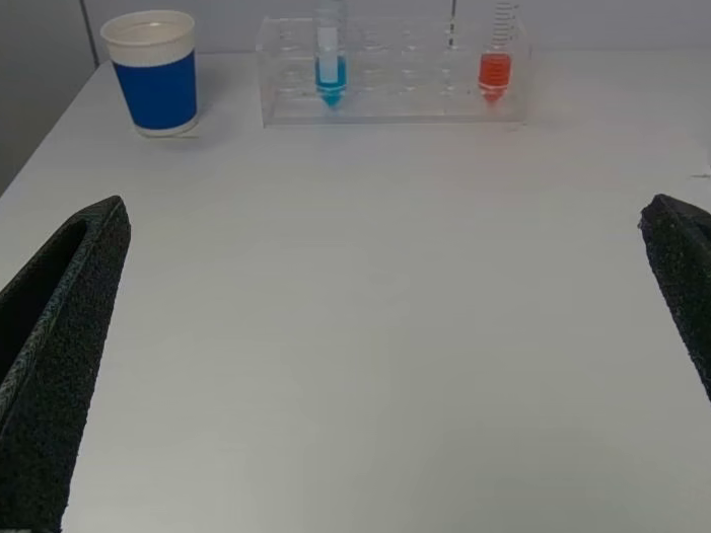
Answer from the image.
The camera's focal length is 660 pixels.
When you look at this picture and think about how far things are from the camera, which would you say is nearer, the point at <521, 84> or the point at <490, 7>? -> point at <521, 84>
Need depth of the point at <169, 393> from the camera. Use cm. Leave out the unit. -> 35.6
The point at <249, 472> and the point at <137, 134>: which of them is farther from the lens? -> point at <137, 134>
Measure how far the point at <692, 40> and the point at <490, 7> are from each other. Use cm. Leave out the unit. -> 23.2
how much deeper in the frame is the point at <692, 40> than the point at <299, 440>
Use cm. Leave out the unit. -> 39.0
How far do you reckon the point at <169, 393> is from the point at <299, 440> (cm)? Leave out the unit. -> 7.8
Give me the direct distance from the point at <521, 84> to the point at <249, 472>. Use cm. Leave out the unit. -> 41.5
